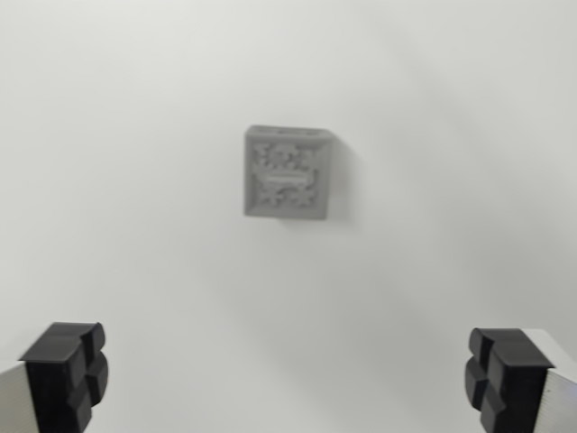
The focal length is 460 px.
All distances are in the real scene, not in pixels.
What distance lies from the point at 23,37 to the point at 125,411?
298 mm

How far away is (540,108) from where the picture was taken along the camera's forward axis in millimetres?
323

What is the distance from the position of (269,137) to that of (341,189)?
0.083 m

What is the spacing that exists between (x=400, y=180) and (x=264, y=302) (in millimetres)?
142

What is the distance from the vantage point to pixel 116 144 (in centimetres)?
32.8

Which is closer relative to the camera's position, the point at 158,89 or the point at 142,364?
the point at 158,89

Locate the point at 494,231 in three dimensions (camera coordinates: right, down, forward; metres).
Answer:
(0.151, 0.010, 0.349)

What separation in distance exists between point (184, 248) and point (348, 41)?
19.2cm

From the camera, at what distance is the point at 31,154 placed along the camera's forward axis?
1.082ft

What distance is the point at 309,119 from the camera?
1.065ft

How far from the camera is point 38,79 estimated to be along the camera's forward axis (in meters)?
0.315

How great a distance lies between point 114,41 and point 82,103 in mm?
48

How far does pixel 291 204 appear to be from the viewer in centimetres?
29.2

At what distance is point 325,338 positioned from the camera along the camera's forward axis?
0.373 meters

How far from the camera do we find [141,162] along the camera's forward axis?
332mm

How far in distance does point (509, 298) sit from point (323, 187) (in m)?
0.189

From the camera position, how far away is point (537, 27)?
30.8 centimetres

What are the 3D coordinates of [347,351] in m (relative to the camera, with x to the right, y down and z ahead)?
(0.042, 0.110, 0.376)

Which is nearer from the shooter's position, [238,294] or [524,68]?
[524,68]

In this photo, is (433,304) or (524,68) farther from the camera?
(433,304)

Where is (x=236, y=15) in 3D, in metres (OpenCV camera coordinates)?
(-0.040, -0.134, 0.305)
